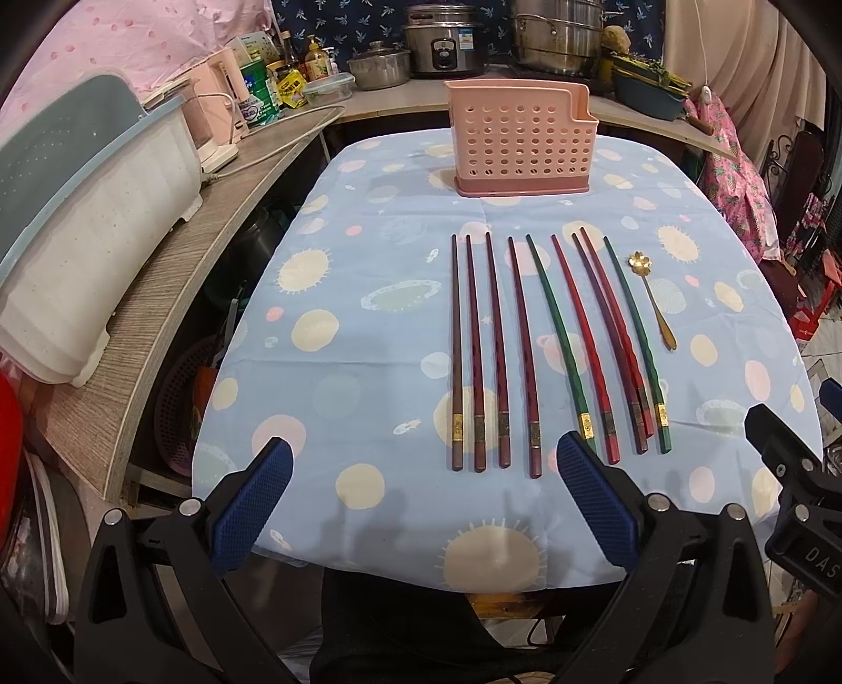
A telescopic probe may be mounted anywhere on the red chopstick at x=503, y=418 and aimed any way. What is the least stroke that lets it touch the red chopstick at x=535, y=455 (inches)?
0.5
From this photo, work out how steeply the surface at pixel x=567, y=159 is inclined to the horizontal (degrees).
89
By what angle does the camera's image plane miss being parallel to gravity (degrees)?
56
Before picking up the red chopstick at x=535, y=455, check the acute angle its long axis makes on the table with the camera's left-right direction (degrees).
86
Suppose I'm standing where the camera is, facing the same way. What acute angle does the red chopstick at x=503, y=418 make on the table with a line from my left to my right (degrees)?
86
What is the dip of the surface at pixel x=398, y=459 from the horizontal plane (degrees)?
0
